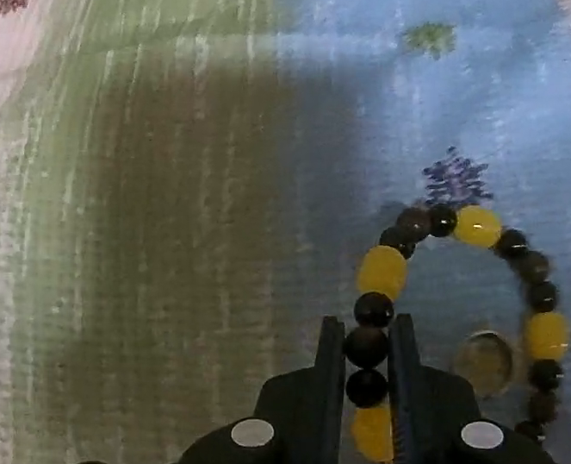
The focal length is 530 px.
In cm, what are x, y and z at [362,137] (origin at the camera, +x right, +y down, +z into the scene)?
(2.4, -3.0, 16.6)

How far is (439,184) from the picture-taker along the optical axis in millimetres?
159

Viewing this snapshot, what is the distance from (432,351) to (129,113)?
0.123 metres

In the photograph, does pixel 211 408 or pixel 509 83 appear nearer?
pixel 211 408

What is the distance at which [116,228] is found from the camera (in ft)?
0.517

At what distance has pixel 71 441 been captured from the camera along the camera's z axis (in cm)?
13.4

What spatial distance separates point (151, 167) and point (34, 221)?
0.043m

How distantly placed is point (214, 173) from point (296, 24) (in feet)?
0.219

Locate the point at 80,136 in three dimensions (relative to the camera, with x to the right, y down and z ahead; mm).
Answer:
(-71, -31, 170)

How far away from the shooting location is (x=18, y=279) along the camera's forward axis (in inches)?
5.97

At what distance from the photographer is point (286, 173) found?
6.44 inches

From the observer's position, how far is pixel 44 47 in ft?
0.635

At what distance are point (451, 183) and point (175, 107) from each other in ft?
0.310

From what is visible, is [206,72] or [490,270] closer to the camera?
[490,270]

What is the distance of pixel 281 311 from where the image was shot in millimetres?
148

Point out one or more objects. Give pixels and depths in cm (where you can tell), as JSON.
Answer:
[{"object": "yellow-and-dark bead bracelet", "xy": [464, 315]}, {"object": "small round charm", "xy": [486, 366], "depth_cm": 13.7}, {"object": "striped bedspread", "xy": [184, 69], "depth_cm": 18.0}]

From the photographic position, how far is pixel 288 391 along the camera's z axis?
9.4 centimetres
